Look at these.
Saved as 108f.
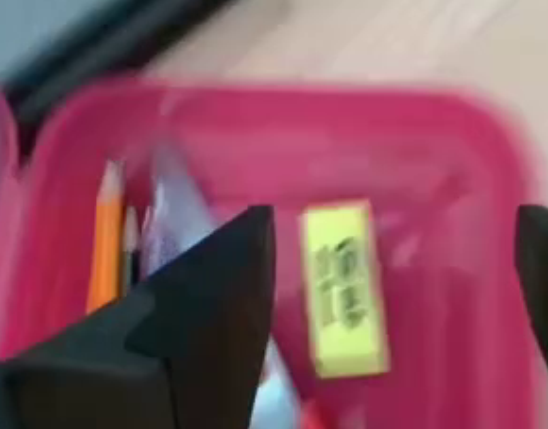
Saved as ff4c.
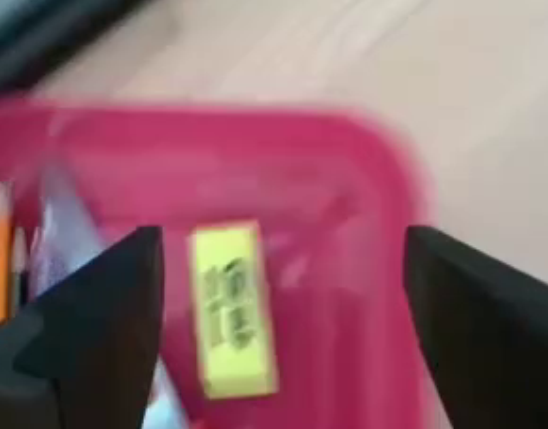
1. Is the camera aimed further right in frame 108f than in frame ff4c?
no
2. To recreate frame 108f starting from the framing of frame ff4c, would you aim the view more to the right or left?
left
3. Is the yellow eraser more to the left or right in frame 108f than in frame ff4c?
right
